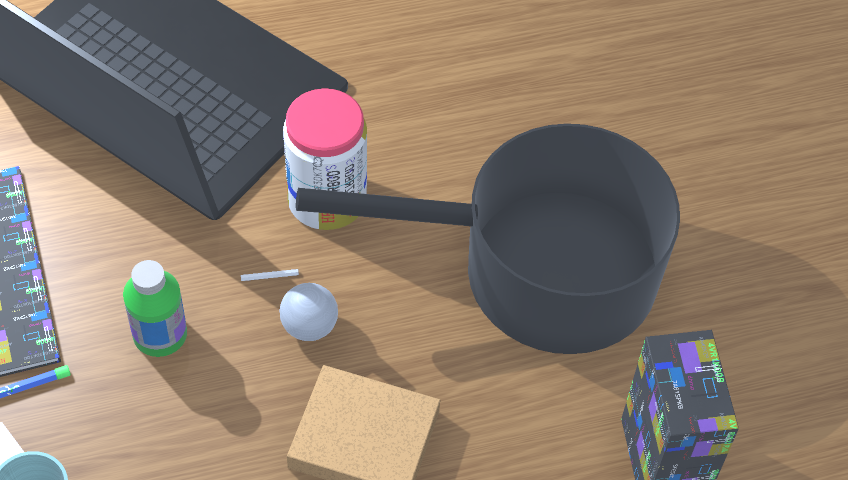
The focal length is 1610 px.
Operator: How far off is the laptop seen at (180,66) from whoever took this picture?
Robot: 1.75 meters
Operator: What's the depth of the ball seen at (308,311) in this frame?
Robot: 1.54 meters
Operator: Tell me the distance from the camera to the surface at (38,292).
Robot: 1.59 meters
